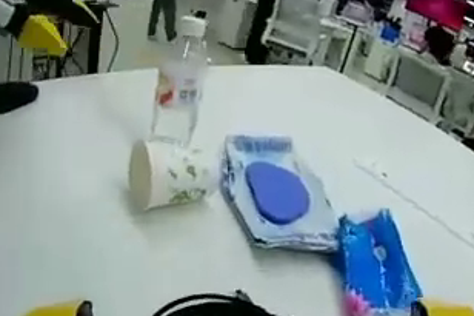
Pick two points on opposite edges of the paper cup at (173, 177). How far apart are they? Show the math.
Real size ≈ 6.0 cm
Opposite edges: (173, 144), (173, 204)
Apparent size = 204 - 144 = 60 px
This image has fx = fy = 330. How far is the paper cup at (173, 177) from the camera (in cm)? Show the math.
Distance = focal length × real size / apparent size = 330 × 6.0 / 60 = 33.0 cm
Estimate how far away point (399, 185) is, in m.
0.53
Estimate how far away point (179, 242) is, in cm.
30.5
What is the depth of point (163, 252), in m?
0.29
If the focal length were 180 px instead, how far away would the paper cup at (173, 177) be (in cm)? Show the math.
Distance = focal length × real size / apparent size = 180 × 6.0 / 60 = 18.0 cm
